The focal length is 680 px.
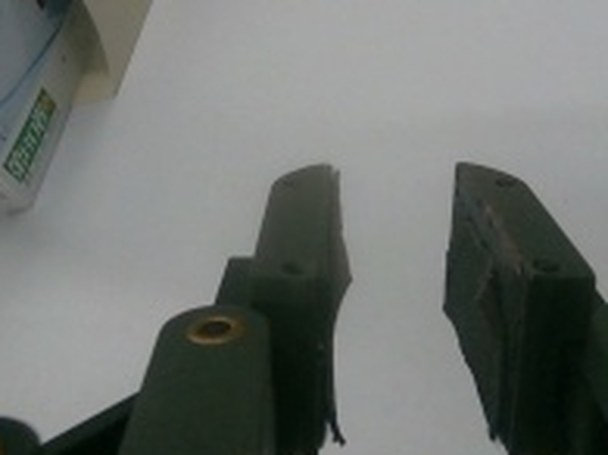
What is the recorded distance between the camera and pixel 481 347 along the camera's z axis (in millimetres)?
88

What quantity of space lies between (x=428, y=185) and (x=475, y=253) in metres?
0.149

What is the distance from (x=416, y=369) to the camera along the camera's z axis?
206 mm

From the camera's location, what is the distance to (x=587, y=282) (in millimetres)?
72

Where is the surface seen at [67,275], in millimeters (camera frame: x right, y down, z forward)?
(-98, 20, 289)

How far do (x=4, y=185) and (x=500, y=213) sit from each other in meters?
0.275

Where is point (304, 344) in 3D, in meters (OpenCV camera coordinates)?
(0.000, 0.013, 0.077)

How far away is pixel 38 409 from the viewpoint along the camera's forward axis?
0.259m

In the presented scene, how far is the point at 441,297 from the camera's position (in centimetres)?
21.4

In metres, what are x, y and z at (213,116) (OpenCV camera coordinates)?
(-0.040, -0.050, 0.302)

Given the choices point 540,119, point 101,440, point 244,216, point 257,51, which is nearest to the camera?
point 101,440

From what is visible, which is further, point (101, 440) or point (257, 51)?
point (257, 51)

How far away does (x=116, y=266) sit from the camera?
280mm

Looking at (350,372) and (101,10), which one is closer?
(350,372)

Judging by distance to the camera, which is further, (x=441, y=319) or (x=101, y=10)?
(x=101, y=10)

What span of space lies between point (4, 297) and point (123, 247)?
5.9 cm

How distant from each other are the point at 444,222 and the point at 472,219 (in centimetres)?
13.7

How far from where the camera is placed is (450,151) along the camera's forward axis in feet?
0.790

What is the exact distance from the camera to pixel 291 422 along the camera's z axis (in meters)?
0.079

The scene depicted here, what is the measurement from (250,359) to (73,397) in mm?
209

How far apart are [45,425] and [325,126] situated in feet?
0.500

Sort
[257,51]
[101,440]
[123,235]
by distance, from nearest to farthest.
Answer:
1. [101,440]
2. [123,235]
3. [257,51]

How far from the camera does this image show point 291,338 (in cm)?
7.7
